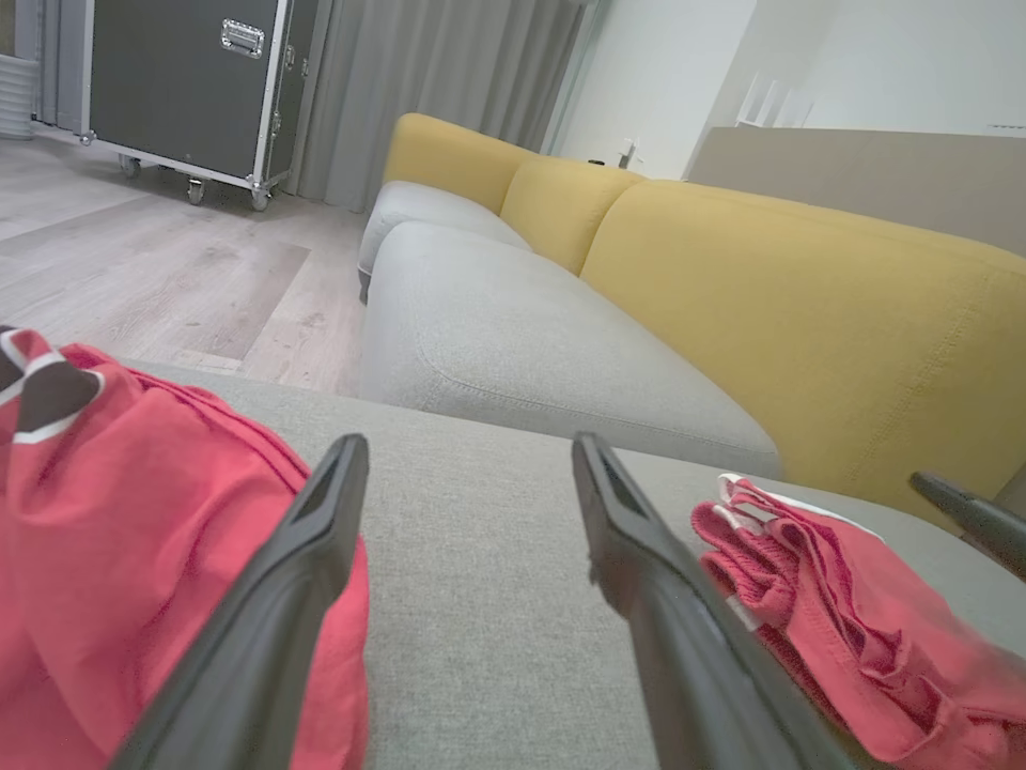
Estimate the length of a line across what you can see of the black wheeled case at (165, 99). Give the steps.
Physical span ≈ 74.0 cm
Edge pixels: (88, 96), (279, 105)
Span in the image = √((279 - 88)² + (105 - 96)²) = 191 px
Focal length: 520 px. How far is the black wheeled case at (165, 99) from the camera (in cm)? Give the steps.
Depth = focal length × physical span / span in the image = 520 × 74.0 / 191 = 201.5 cm
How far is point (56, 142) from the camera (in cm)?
253.5
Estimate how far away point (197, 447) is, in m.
0.166
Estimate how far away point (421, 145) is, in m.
2.533
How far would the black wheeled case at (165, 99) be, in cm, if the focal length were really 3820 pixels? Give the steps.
Depth = focal length × physical span / span in the image = 3820 × 74.0 / 191 = 1480.0 cm
